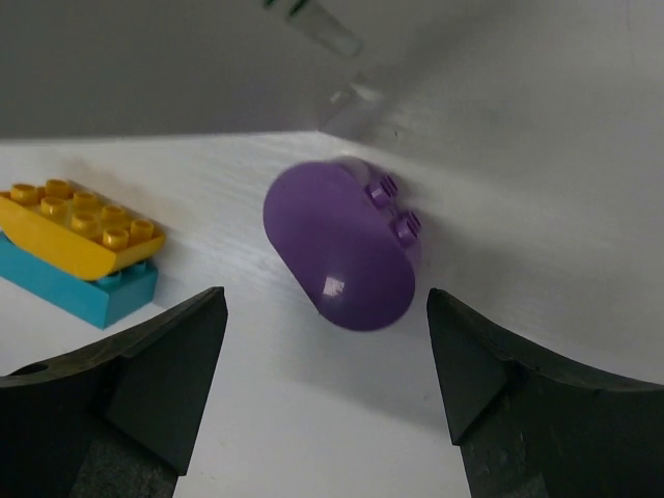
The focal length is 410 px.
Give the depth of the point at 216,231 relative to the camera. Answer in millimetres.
181 millimetres
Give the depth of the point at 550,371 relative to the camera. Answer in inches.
2.9 inches
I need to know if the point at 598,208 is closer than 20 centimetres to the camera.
yes
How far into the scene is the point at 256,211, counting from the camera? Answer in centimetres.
17.3 centimetres
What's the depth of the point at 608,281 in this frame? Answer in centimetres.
14.6 centimetres
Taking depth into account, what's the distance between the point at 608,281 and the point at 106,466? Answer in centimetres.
16.0 centimetres
